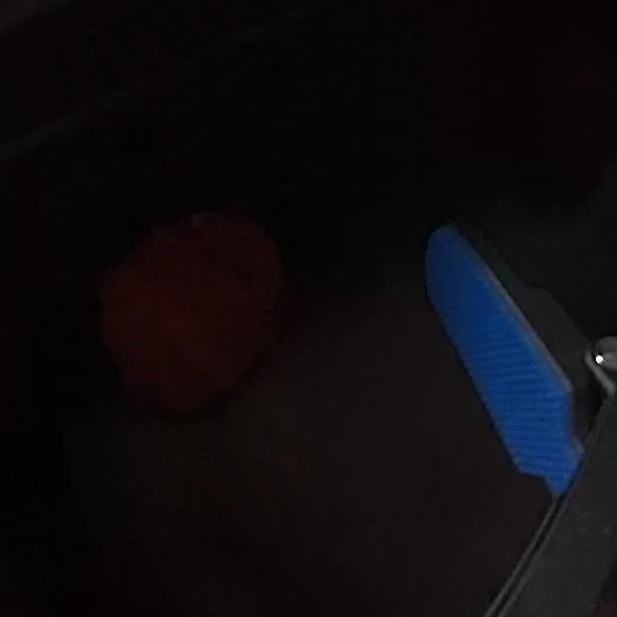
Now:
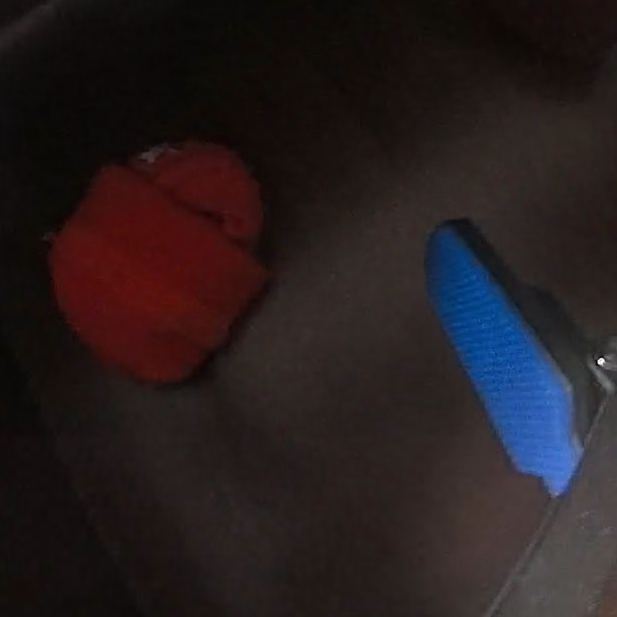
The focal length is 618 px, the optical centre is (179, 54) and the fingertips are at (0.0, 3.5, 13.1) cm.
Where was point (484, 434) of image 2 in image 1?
[484, 442]
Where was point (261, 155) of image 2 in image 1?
[286, 237]
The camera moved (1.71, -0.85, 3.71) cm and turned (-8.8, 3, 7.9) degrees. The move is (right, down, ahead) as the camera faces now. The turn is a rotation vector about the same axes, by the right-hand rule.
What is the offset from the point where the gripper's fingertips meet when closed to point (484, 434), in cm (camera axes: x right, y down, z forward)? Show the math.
Match in image 1: (484, 442)
Lens distortion: too large to triangulate
Depth: about 13.8 cm
Right of the camera: about 8.9 cm
Down from the camera: about 11.0 cm
From the fingertips = (right, down, depth) - fingertips = (8.9, 11.0, 13.8) - (0.0, 3.5, 13.1) = (8.9, 7.5, 0.7) cm
Is that point where the fingertips would close? no
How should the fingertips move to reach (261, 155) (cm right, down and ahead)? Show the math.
Match in image 1: (286, 237)
Lens distortion: too large to triangulate
Depth: about 20.3 cm
Right of the camera = (x - centre x) * depth / focal length = (261 - 179) * 20.3 / 618 = 2.7 cm
Down from the camera = (y - centre y) * depth / focal length = (155 - 54) * 20.3 / 618 = 3.3 cm
From the fingertips = (right, down, depth) - fingertips = (2.7, 3.3, 20.3) - (0.0, 3.5, 13.1) = (2.7, -0.2, 7.2) cm
Is that point where the fingertips would close? no
